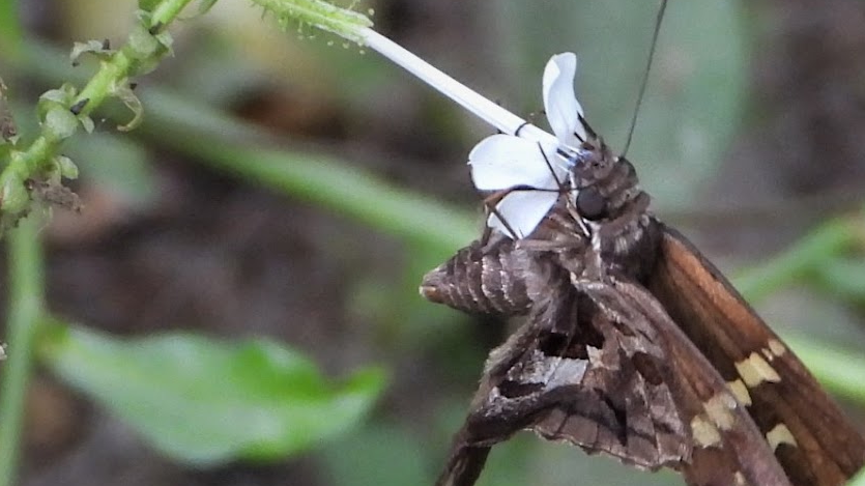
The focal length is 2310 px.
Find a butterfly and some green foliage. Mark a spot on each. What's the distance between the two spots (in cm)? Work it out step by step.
Butterfly: pixel (644, 356), depth ≈ 12.2 cm
Green foliage: pixel (211, 391), depth ≈ 16.1 cm
Offset in the image plane ≈ 3.0 cm
Depth offset = 16.1 - 12.2 = 3.9 cm
Straight-line distance = √(offset in the image plane² + depth offset²) = √(3.0² + 3.9²) = 4.9 cm
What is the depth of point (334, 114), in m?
0.245
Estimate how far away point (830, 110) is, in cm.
25.3
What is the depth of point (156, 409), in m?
0.161
